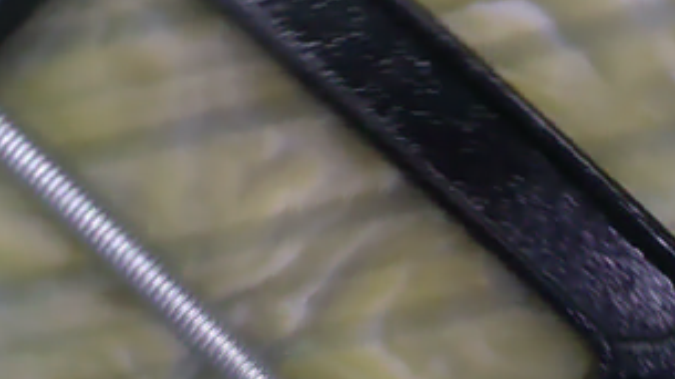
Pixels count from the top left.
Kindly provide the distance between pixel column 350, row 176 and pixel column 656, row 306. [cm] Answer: 10.8 centimeters
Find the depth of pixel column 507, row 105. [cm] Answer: 32.1 centimeters
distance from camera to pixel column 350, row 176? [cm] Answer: 33.6 centimeters
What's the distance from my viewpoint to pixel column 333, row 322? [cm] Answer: 33.5 centimeters
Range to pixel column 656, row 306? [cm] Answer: 31.2 centimeters
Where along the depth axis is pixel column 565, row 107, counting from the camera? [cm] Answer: 33.2 centimeters
